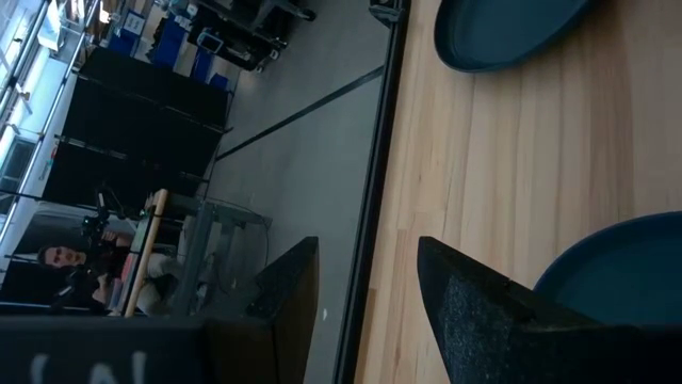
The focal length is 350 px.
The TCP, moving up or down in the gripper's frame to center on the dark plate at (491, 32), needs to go 10 centimeters up.
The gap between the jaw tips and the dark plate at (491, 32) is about 38 centimeters.
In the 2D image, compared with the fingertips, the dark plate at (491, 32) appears higher.
